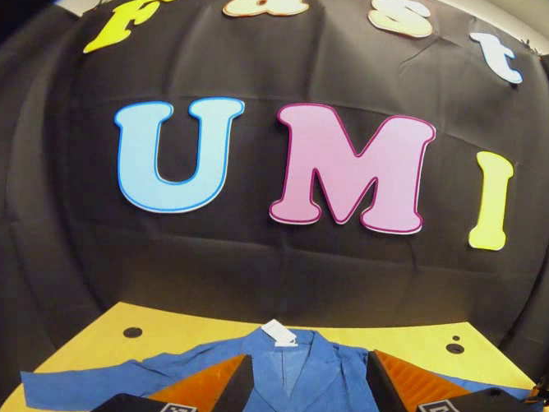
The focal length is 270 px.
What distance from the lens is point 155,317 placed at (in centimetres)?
55.4

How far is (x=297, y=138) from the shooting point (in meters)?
0.52

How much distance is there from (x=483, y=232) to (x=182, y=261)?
73.9 centimetres

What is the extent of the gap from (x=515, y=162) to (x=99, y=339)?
3.656ft

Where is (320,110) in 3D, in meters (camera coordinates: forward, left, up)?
(0.506, -0.089, 0.227)

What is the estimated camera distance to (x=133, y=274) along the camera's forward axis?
1.995 feet

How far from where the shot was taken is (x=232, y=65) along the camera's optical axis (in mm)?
512

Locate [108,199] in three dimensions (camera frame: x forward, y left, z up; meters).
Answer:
(0.577, 0.426, 0.037)

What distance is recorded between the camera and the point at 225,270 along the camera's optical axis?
0.59m

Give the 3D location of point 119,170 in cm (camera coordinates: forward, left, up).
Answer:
(55.8, 37.7, 11.1)

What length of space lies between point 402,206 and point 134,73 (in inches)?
29.39

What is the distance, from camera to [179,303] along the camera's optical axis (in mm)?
613

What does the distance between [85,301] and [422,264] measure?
1.00m

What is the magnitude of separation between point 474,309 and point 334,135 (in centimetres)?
65.2

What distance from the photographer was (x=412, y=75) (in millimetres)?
481

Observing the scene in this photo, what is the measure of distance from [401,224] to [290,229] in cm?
24.3

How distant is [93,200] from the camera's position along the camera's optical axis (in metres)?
0.58

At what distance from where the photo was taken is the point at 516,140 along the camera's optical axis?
43.9cm
